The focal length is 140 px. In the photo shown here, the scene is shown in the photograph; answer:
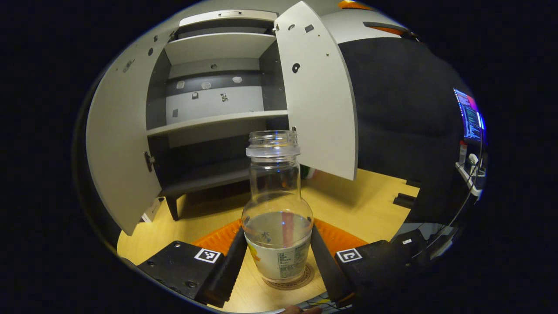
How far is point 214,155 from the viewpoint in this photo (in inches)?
24.26

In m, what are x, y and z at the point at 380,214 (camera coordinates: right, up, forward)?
(0.289, -0.179, 0.285)

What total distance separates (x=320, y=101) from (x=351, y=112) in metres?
0.100

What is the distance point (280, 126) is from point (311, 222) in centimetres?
49.1

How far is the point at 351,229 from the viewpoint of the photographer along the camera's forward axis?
27.0 cm

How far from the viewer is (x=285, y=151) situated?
0.094 meters

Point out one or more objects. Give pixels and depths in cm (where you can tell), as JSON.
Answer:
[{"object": "lit screen", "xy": [470, 115]}, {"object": "small shelf", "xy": [468, 174]}, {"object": "black cloth wall", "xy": [392, 113], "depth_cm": 91.4}, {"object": "coaster", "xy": [290, 281]}, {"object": "pale wooden worktop", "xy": [358, 200], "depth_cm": 38.2}, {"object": "cabinet", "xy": [218, 113]}]

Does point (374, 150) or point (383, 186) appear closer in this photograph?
point (383, 186)

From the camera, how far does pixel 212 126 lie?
58.1 centimetres

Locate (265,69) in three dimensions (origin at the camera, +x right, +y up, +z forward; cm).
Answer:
(-6.8, 52.0, 57.4)

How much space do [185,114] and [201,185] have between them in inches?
17.02

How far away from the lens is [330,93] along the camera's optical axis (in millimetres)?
274

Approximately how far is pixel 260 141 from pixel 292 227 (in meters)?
0.078

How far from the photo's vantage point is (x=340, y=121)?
274 millimetres

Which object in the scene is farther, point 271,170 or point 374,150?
point 374,150

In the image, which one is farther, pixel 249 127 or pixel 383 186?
pixel 249 127

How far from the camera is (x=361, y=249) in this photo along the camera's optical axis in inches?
2.50

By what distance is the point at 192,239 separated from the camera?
26.5cm
